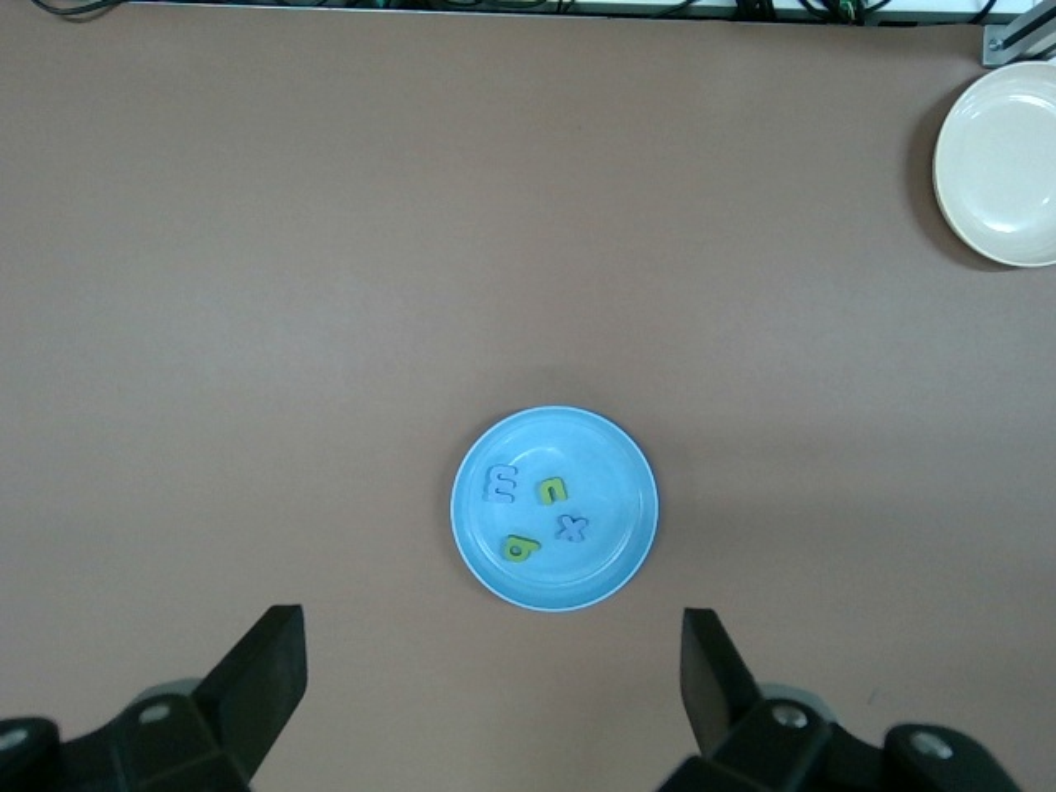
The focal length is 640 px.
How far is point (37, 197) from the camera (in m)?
0.610
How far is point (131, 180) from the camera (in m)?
0.614
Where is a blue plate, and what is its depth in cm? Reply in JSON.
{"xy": [555, 510], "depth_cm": 63.4}
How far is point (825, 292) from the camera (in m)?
0.646
